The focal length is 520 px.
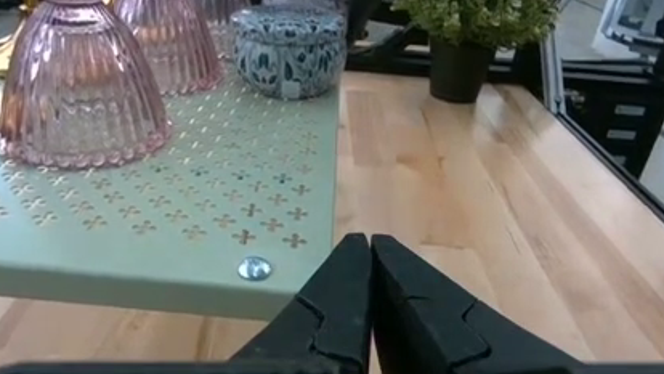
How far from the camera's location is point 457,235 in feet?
1.37

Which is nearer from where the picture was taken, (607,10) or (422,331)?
(422,331)

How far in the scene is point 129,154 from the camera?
0.20m

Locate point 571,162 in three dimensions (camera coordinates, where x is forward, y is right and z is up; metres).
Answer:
(0.549, 0.252, 0.026)

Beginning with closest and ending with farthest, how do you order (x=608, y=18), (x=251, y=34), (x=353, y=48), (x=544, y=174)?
1. (x=251, y=34)
2. (x=544, y=174)
3. (x=353, y=48)
4. (x=608, y=18)

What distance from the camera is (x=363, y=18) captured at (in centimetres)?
34.5

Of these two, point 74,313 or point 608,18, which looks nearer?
point 74,313

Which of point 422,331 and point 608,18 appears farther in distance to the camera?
point 608,18

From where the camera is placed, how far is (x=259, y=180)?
7.90 inches

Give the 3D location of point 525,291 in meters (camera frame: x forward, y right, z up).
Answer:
(0.367, 0.135, -0.072)

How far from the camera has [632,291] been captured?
377 mm

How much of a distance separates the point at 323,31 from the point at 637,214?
35.8cm

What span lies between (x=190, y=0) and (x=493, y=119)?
1.486ft

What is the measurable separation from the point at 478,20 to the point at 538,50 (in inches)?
7.48

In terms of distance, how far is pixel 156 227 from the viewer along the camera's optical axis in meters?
0.17

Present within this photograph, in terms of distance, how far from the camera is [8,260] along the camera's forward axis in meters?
0.15

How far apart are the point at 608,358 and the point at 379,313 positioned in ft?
0.96

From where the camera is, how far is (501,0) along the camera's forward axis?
570 mm

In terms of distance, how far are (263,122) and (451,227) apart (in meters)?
0.23

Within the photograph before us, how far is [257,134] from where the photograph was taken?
236 mm

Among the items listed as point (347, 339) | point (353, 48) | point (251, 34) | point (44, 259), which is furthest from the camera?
point (353, 48)

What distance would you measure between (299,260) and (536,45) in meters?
0.67

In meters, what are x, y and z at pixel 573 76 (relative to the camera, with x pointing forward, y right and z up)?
(0.754, 0.351, 0.162)
